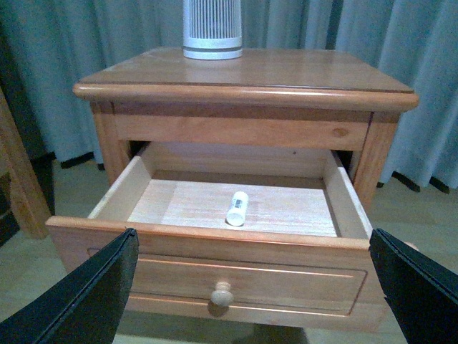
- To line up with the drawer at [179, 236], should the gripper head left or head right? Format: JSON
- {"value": "left"}
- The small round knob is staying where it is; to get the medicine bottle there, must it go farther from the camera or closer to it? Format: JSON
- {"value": "closer"}
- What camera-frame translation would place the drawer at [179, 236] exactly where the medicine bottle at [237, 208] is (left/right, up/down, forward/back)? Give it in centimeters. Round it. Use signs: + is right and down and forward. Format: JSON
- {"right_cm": 6, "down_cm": -1, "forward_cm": 19}
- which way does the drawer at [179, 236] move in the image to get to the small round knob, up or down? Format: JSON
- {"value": "down"}
